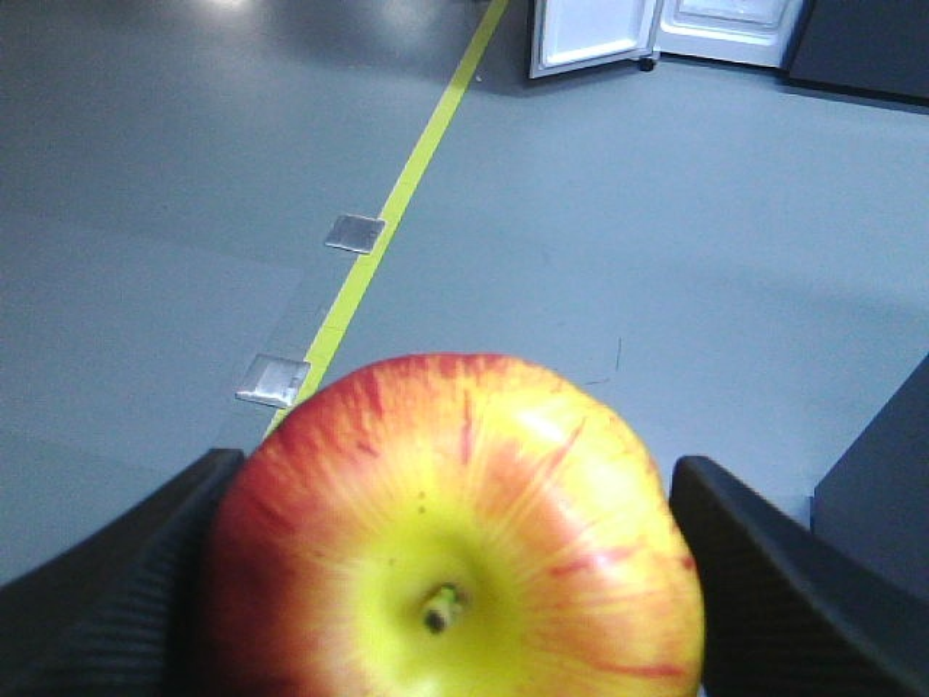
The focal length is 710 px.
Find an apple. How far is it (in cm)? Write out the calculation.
Pixel: (453, 529)
Endpoints: (212, 525), (675, 525)
Span in pixels = 675 - 212 = 463 px
Real span ≈ 6.7 cm
Depth = focal length × real span / span in pixels = 710 × 6.7 / 463 = 10.3 cm
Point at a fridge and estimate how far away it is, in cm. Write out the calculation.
Pixel: (575, 32)
Endpoints: (531, 39), (790, 39)
Span in pixels = 790 - 531 = 259 px
Real span ≈ 74.5 cm
Depth = focal length × real span / span in pixels = 710 × 74.5 / 259 = 204.2 cm
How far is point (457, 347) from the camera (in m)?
1.516
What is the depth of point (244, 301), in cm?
160.7
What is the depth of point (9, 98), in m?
2.129
